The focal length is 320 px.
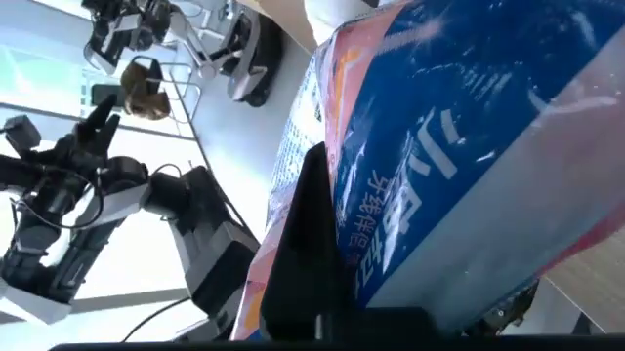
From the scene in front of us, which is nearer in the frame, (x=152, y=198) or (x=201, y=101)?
(x=152, y=198)

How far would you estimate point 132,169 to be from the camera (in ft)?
1.839

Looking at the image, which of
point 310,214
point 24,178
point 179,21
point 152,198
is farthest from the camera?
point 179,21

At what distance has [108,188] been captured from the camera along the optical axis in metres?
0.532

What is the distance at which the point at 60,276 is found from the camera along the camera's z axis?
0.553 m

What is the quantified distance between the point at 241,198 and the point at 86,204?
1.676 meters

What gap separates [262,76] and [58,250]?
167.5cm

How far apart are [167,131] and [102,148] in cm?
261.3

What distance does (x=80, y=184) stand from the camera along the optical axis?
0.508 meters

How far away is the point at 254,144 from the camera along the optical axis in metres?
2.176

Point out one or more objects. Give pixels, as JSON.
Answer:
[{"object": "package", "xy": [469, 146]}]

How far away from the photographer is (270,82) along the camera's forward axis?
2110mm

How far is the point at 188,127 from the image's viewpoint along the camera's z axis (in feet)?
9.936

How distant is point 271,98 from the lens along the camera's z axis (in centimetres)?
208.4

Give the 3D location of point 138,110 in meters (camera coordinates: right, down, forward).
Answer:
(-1.431, -0.522, 2.600)

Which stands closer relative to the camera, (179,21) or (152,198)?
(152,198)

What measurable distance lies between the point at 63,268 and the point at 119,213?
14.5 centimetres

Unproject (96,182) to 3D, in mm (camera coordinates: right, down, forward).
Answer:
(-357, 15, 521)
